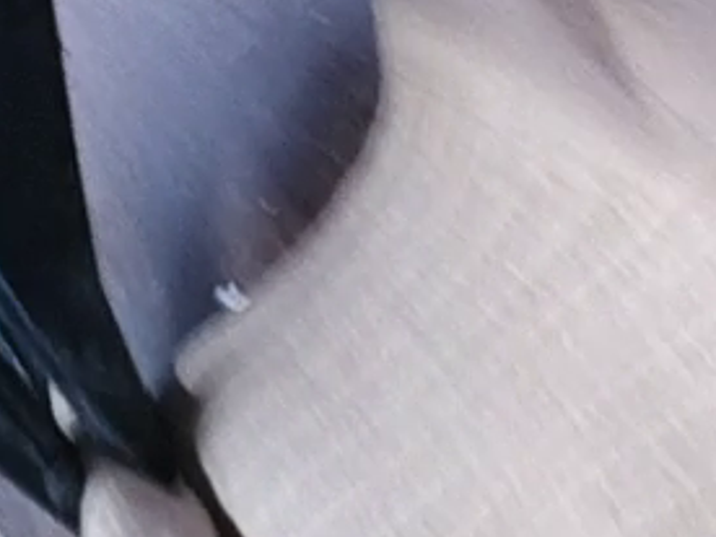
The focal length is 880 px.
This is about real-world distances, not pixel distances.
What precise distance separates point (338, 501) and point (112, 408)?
0.101 feet

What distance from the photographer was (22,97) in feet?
0.270

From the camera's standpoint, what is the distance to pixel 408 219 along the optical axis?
0.370ft

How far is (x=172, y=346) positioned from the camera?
0.138 metres

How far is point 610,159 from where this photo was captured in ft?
0.324

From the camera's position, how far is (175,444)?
120 mm

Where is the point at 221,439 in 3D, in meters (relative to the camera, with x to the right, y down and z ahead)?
(-0.019, 0.024, 0.120)

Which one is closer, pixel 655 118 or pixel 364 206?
pixel 655 118

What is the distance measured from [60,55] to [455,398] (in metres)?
0.058

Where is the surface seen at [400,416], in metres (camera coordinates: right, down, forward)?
(0.005, 0.018, 0.105)

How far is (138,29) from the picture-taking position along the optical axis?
0.561 ft

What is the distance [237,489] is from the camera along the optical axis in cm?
11.5

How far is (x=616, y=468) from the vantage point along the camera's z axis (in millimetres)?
89

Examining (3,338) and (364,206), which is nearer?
(3,338)

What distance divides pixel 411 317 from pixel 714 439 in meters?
0.040

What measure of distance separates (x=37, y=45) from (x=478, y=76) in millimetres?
56

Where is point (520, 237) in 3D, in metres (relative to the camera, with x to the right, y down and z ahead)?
(0.019, -0.004, 0.103)

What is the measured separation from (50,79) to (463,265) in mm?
52

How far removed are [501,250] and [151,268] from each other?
67 mm

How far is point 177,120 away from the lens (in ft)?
0.506

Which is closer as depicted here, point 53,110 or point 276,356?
point 53,110
